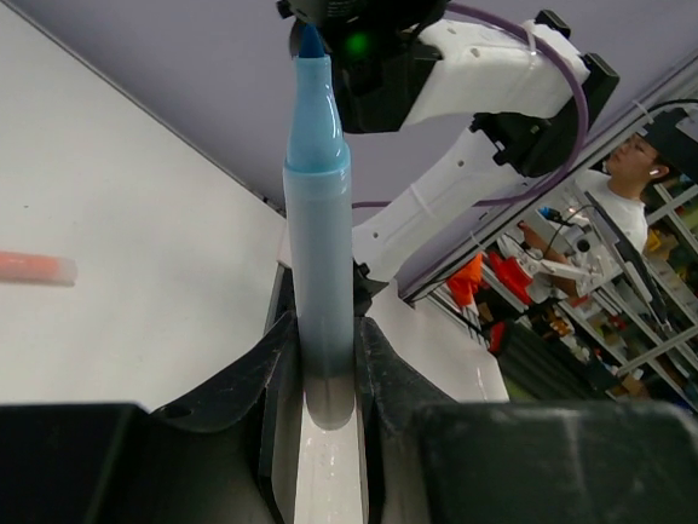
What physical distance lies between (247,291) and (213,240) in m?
0.08

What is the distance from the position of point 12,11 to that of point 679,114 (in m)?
0.99

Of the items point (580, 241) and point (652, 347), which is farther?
point (652, 347)

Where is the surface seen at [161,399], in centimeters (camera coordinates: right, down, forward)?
(-16.9, 12.4, 42.1)

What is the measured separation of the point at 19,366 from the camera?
1.160ft

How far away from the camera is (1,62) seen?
21.63 inches

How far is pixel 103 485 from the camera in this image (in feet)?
0.10

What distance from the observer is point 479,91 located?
13.72 inches

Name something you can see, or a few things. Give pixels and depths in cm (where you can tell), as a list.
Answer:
- blue marker [318,216]: 10.2 cm
- person [629,185]

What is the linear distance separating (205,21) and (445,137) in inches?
16.15

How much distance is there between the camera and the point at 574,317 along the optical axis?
4361 mm

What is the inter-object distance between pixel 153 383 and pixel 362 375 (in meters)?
0.39

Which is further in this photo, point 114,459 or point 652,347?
point 652,347

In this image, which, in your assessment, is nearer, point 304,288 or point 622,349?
point 304,288

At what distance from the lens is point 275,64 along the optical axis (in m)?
0.73

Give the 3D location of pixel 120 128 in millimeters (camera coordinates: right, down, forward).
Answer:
(-306, -178, 632)

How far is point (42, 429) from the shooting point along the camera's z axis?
0.03m

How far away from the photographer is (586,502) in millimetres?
30
